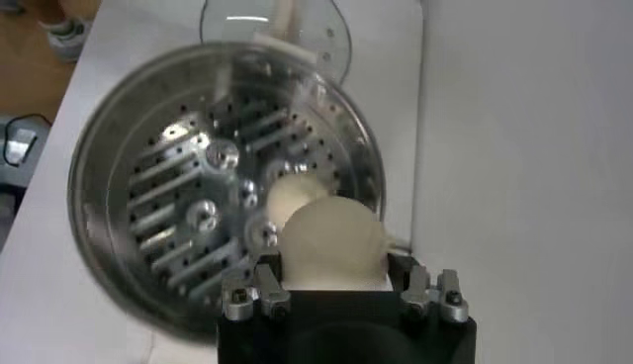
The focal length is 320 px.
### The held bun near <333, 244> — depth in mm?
About 218 millimeters

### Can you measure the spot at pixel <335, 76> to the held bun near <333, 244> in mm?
About 474 millimeters

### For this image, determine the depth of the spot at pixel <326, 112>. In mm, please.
About 399 millimeters

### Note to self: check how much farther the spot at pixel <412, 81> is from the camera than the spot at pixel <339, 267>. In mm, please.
About 459 millimeters

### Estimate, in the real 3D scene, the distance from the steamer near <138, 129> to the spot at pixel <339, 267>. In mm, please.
About 293 millimeters

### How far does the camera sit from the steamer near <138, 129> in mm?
About 367 millimeters

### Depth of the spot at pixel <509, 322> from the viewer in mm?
About 357 millimeters

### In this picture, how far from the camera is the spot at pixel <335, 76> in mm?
About 622 millimeters

